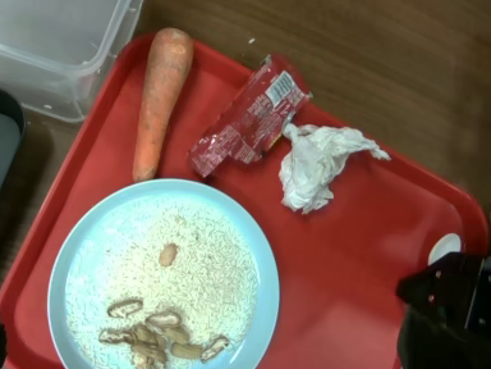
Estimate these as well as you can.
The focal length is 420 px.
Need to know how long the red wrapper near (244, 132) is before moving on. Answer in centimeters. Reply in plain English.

The longest visible dimension of the red wrapper near (244, 132) is 12.5 centimeters.

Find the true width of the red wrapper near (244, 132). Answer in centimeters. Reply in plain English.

From the image, the width of the red wrapper near (244, 132) is estimated at 4.9 centimeters.

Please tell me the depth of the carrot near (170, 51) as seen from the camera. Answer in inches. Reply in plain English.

The carrot near (170, 51) has a depth from the camera of 13.0 inches.

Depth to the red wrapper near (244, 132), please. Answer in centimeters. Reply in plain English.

In camera coordinates, the red wrapper near (244, 132) has a depth of 35.4 centimeters.

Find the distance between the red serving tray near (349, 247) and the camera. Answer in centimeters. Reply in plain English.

The camera sees the red serving tray near (349, 247) at a depth of 39.6 centimeters.

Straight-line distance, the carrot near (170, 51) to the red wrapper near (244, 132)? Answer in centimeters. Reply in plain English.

The direct distance between the carrot near (170, 51) and the red wrapper near (244, 132) works out to 9.0 centimeters.

